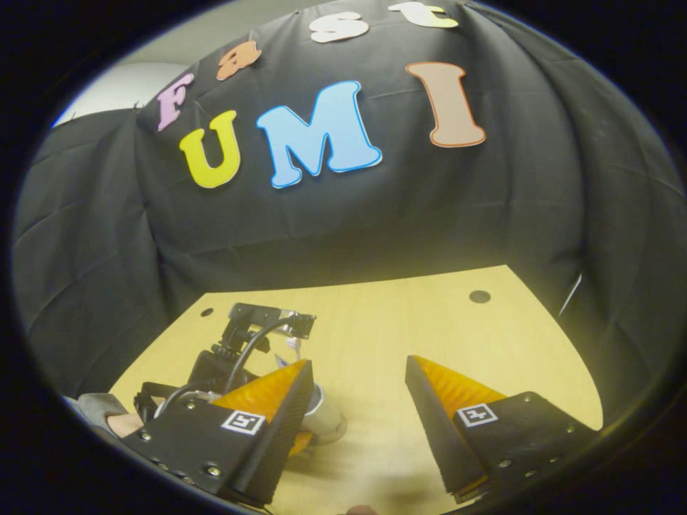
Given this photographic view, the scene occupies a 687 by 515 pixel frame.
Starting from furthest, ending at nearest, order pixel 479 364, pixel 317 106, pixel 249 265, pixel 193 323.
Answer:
pixel 249 265 > pixel 193 323 > pixel 317 106 > pixel 479 364

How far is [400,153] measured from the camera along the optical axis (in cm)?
49.4

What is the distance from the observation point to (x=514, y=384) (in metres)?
0.229

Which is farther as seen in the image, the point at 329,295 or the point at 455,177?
the point at 329,295

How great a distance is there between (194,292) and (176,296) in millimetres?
143

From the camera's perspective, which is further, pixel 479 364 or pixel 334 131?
pixel 334 131

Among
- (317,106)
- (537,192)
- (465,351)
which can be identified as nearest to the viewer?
(465,351)

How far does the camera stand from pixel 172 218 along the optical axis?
0.814 m

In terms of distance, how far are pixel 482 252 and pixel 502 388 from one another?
432mm

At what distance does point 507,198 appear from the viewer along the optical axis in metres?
0.461

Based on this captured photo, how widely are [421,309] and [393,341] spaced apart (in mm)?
124

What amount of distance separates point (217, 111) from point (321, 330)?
92.4cm

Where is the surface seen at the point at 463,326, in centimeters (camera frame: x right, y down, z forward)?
(24.3, 15.8, 40.4)

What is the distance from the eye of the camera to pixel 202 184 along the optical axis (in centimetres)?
74.3

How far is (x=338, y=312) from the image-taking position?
22.38 inches

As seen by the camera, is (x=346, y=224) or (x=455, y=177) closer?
(x=455, y=177)

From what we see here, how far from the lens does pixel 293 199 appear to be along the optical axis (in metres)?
0.672

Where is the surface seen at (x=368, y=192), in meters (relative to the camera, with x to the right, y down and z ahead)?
(0.065, -0.194, 0.576)

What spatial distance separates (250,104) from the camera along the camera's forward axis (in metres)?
0.560

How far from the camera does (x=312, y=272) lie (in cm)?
76.6

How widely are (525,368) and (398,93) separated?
0.714 meters

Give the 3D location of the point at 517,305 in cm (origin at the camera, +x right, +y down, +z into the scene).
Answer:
(38.9, 12.0, 39.8)

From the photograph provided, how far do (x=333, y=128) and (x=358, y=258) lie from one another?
0.430m
